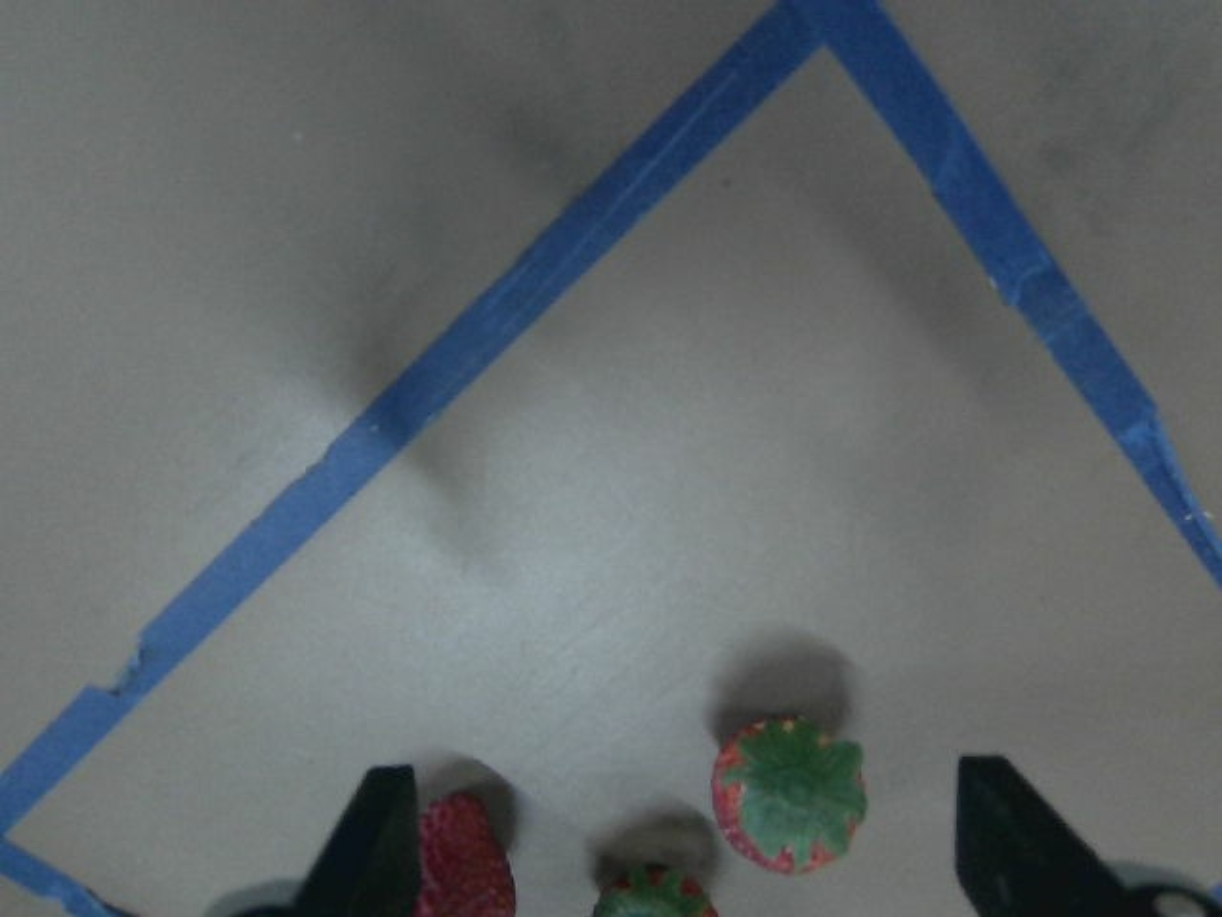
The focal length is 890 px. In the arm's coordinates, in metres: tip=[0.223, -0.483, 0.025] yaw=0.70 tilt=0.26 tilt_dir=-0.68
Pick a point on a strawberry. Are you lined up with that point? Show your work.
Strawberry: pixel (787, 791)
Going straight down, the gripper lands at: (664, 682)
Gap right in the image ≈ 0.021 m
Gap up in the image ≈ -0.010 m
Image right, in the arm's axes = (cos(yaw), sin(yaw)) = (cos(0.70), sin(0.70)) = (0.765, 0.644)
Image up, in the arm's axes = (-sin(yaw), cos(yaw)) = (-0.644, 0.765)
Move = gap right × image right + gap up × image up = 0.021 × (0.765, 0.644) + (-0.010) × (-0.644, 0.765) = (0.023, 0.006) m
Target = tip + move = (0.223, -0.483) + (0.023, 0.006) = (0.246, -0.477) m
Distance to move = √(0.023² + 0.006²) = 0.024 m
Lined up (within 0.02 m)? 0.024 ≥ 0.02, so no
